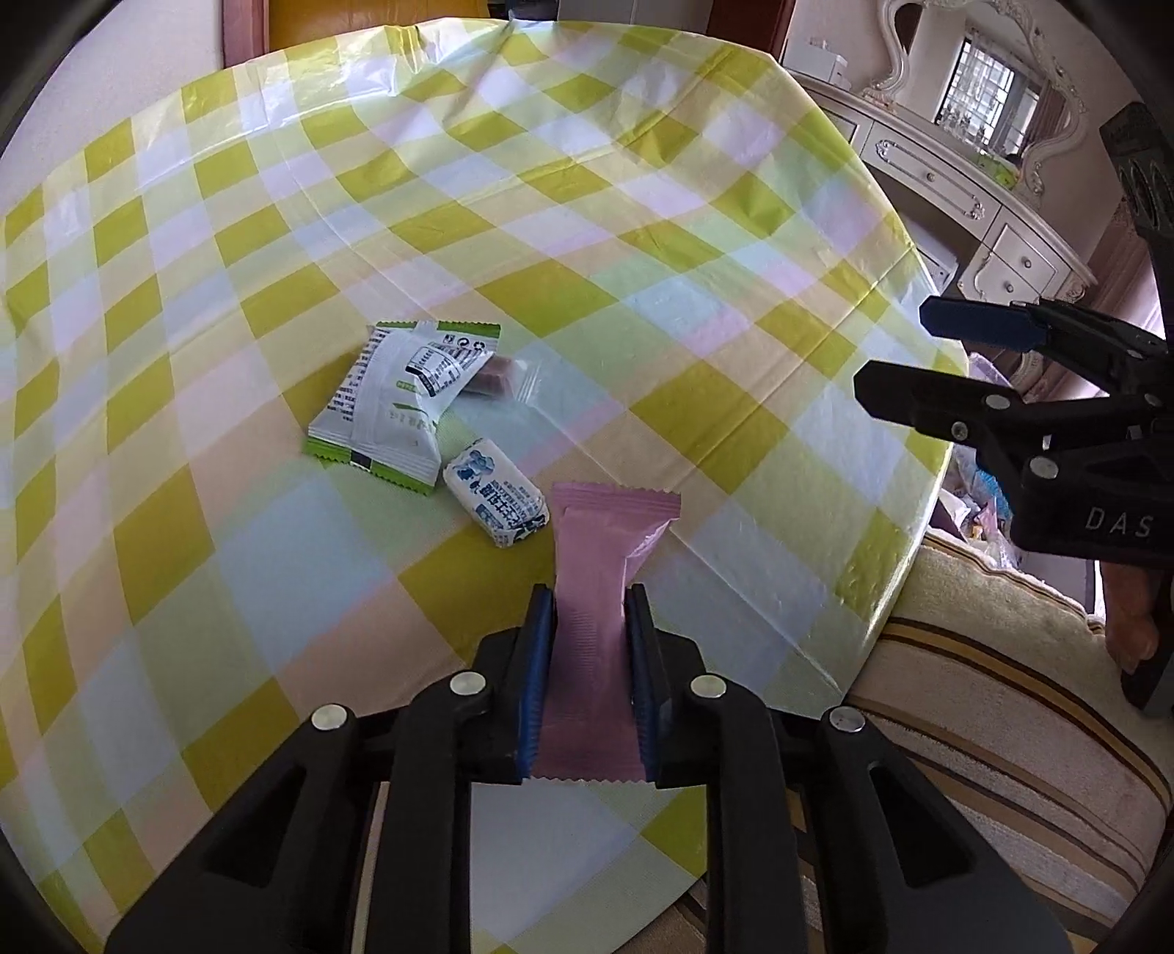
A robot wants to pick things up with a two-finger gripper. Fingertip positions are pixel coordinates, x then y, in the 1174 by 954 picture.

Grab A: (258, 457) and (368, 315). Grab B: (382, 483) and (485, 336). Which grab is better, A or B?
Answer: B

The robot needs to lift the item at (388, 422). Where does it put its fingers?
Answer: [[352, 354], [535, 404]]

